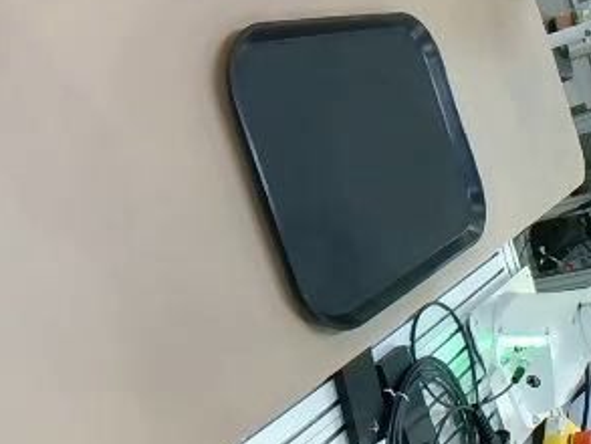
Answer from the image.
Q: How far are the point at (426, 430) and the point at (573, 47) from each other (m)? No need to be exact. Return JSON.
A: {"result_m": 2.24}
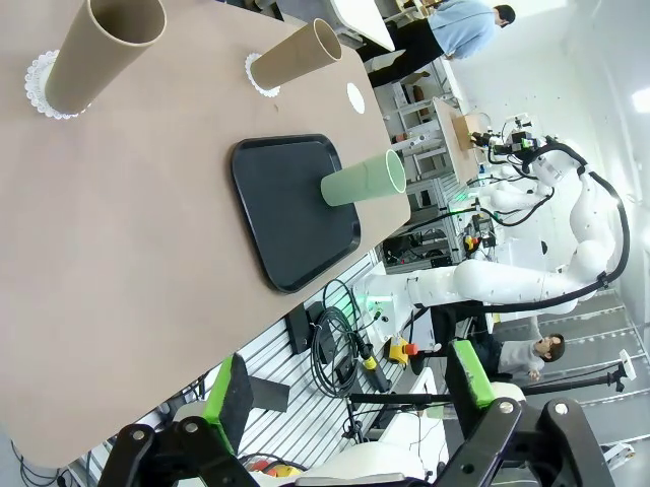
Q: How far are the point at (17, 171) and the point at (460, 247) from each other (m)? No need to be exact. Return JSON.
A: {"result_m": 2.53}
